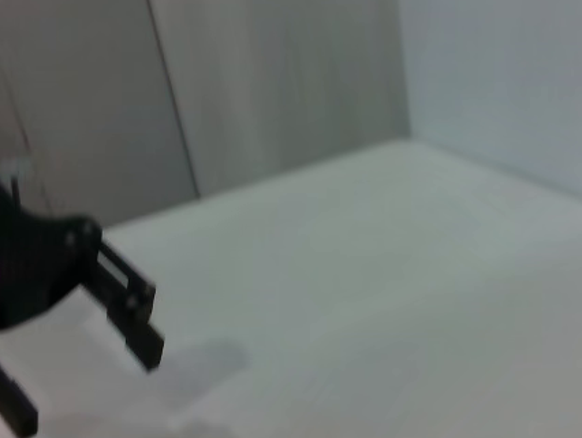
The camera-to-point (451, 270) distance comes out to 57.6cm.
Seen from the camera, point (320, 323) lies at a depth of 54.0cm.
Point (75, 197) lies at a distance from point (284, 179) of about 122.8cm.
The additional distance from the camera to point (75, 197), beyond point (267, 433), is 148.4cm.
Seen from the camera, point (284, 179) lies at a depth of 79.6cm.
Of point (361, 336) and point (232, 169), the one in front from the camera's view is point (361, 336).
